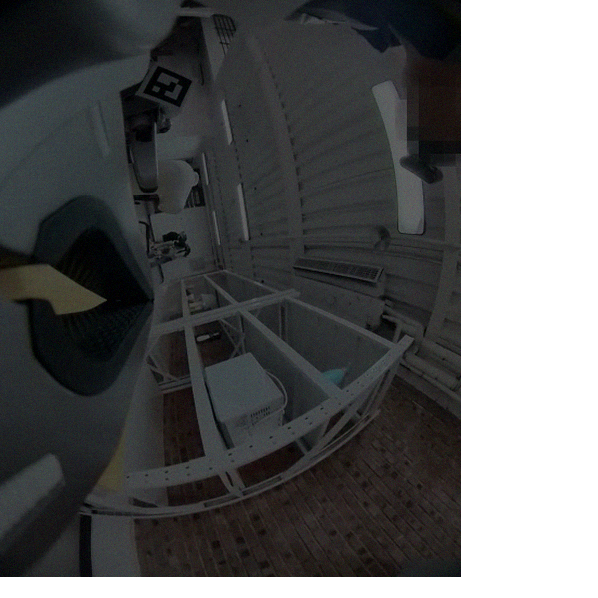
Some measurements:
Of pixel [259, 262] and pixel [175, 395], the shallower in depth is pixel [175, 395].
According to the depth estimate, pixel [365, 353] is 67.0 centimetres from the camera.
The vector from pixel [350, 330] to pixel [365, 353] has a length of 15.3 centimetres.
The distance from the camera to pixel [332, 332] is 89.2 centimetres.
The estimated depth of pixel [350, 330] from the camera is 73.0 centimetres.
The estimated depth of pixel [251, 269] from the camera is 428.0 centimetres.
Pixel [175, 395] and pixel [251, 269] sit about 355.6 centimetres from each other.
